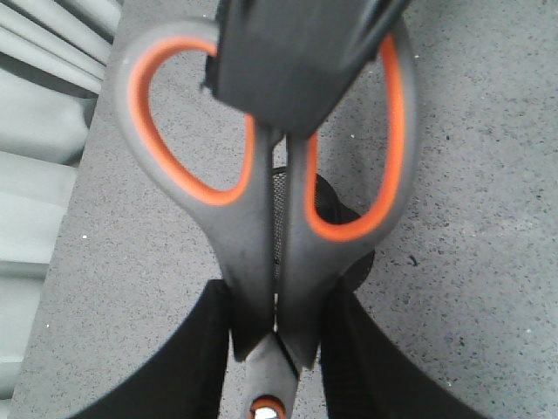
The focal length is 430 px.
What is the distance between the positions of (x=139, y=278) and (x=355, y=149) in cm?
26.5

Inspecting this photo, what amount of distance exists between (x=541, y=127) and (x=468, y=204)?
0.08 meters

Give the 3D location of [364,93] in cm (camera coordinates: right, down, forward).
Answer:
(8.0, -9.3, 40.9)

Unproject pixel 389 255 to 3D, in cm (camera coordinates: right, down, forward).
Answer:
(8.9, 5.1, 35.1)

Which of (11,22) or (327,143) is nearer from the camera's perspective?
(327,143)

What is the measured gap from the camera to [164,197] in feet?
1.59

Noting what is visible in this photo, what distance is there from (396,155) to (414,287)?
0.26 m

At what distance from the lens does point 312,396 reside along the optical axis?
1.135 ft

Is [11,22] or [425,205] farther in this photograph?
[11,22]

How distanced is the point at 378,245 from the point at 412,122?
271 millimetres

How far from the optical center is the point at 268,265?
0.360 ft

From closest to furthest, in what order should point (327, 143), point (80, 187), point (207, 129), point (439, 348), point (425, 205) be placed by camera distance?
1. point (439, 348)
2. point (425, 205)
3. point (327, 143)
4. point (207, 129)
5. point (80, 187)

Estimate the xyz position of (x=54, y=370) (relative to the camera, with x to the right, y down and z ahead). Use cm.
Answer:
(-24.6, 19.5, 47.5)

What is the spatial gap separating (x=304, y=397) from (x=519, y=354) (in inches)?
6.37

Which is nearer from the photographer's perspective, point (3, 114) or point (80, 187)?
point (3, 114)

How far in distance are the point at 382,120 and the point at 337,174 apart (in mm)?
62

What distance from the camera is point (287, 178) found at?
0.347 ft

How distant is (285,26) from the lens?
0.08 m

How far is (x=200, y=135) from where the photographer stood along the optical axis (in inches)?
19.24

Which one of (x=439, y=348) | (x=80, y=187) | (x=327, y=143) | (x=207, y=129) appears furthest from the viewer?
(x=80, y=187)

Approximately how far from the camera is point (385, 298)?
342mm

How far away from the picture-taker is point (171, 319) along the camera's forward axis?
42.9cm

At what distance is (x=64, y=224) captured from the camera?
21.30 inches
